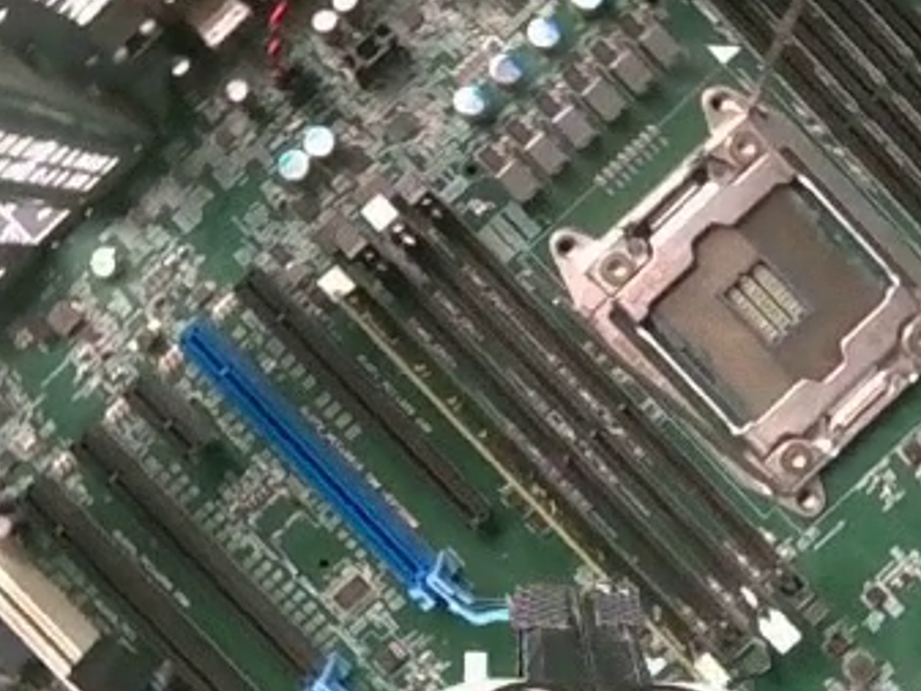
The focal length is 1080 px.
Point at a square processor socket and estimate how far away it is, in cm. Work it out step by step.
Location: (755, 290)
Edges: (657, 189), (876, 417)
Size in pixels = √((876 - 657)² + (417 - 189)²) = 316 px
True size ≈ 8.4 cm
Depth = focal length × true size / size in pixels = 1080 × 8.4 / 316 = 28.7 cm
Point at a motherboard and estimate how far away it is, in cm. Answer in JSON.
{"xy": [627, 244], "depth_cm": 28.5}
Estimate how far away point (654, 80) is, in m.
0.288
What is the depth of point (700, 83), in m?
0.289
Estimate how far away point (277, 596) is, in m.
0.293
